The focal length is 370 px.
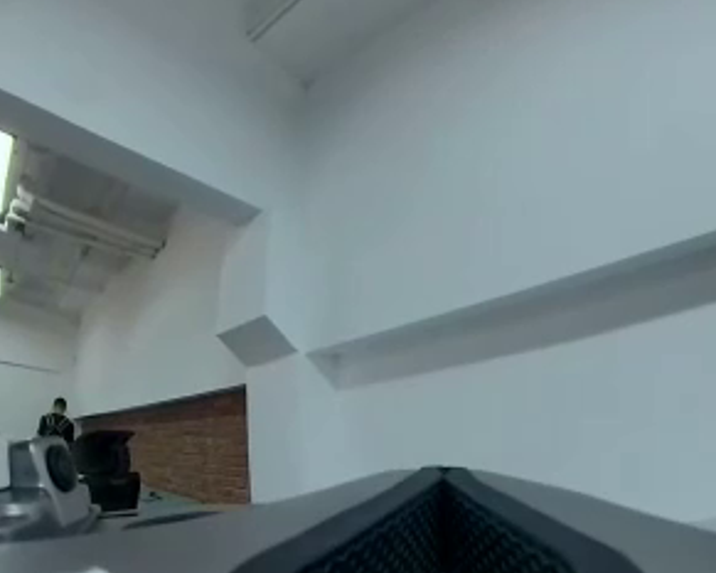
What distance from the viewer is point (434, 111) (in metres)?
1.415

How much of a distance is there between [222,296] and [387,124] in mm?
1101

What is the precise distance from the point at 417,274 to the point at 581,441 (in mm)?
769

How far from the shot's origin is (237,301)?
5.567 feet

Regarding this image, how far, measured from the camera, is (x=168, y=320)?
9.444ft

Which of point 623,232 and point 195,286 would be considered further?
point 195,286

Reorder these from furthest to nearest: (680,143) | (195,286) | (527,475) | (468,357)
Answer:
(195,286) > (468,357) > (527,475) > (680,143)

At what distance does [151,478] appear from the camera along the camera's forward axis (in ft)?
9.543

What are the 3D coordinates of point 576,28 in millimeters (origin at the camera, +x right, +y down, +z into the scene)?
(753, -981, 1047)

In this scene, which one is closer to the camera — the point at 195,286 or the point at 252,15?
the point at 252,15

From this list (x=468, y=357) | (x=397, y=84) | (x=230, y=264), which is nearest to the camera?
(x=468, y=357)

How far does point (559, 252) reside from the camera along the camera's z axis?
94.2 cm

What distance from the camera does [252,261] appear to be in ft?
5.551

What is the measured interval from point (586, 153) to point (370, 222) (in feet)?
2.805

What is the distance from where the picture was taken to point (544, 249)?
97.5 cm

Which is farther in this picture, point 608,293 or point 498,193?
point 498,193

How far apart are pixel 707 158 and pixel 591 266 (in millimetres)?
459

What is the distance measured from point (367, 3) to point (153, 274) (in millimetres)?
2866

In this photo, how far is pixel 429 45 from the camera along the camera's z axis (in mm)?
1551

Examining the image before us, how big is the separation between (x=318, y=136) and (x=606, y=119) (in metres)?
1.430

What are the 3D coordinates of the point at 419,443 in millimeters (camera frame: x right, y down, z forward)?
(208, 583, 1296)

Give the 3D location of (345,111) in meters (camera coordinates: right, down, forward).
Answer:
(-0.089, -0.890, 1.836)

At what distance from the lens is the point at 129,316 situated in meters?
3.690
